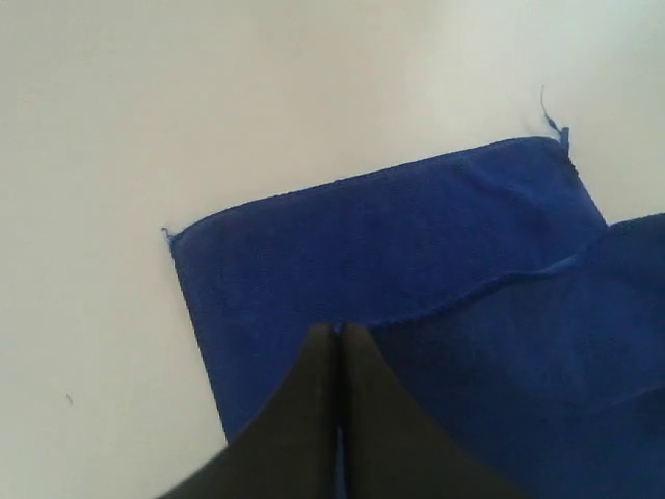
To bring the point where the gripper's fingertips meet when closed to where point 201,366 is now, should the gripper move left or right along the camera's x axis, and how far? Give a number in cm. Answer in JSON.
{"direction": "left", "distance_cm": 7.3}

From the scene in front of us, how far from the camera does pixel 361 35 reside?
41.2 centimetres

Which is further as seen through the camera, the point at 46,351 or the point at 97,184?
the point at 97,184

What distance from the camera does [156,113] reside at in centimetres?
34.9

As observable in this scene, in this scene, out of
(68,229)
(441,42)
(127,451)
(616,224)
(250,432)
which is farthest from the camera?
(441,42)

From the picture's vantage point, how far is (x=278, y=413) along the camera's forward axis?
8.0 cm

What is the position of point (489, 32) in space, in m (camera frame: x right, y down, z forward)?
(0.136, -0.165, 0.441)

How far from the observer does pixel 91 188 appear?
1.040 feet

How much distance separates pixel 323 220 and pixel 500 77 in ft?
0.690

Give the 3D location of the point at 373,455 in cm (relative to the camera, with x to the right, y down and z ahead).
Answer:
(0.6, 3.0, 6.8)

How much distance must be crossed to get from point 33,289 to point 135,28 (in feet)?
0.668

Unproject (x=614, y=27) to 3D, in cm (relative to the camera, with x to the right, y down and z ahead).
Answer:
(26.2, -18.3, 47.7)

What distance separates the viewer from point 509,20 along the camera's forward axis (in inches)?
17.85

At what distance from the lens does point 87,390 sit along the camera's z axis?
0.266 metres

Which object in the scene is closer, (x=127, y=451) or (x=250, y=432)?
(x=250, y=432)

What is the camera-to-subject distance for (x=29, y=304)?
0.281 m

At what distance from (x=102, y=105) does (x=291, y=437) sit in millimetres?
328

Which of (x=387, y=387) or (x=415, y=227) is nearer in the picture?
(x=387, y=387)

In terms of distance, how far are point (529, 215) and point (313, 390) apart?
30.2 cm

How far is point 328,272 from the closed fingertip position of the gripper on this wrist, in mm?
186

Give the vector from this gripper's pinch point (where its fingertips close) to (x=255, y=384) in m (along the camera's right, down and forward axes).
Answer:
(-0.041, 0.051, 0.149)

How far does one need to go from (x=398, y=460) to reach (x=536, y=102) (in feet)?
1.322

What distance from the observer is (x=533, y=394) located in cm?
29.8

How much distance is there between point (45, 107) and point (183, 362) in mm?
193

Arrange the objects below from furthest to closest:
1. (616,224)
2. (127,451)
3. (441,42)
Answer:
(441,42), (616,224), (127,451)

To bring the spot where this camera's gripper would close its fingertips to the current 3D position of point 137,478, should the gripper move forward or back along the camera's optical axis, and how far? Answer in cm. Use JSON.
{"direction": "forward", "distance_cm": 13.3}

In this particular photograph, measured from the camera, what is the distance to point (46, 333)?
0.903 ft
